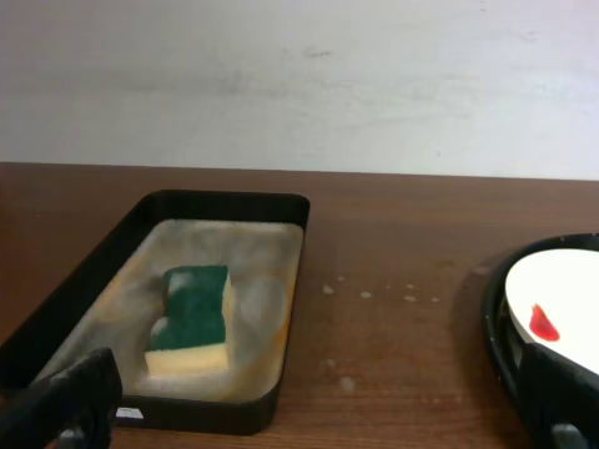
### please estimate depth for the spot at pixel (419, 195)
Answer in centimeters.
54.7

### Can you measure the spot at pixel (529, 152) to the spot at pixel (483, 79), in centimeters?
13.5

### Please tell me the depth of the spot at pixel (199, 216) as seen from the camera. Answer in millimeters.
483

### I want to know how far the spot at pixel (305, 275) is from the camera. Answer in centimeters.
40.0

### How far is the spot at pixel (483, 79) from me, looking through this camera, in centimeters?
53.8

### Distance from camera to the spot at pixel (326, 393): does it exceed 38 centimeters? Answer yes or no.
No

